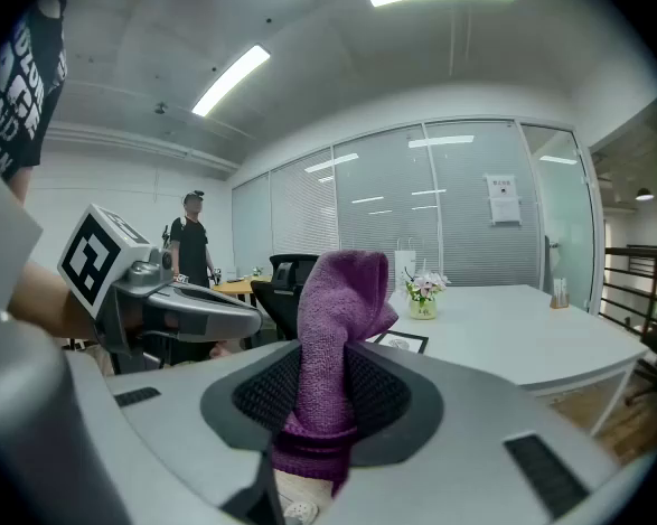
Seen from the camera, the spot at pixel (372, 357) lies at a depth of eight centimetres.
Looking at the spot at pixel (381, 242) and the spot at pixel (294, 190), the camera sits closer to the spot at pixel (381, 242).
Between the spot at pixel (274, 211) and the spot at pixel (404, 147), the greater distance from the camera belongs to the spot at pixel (274, 211).
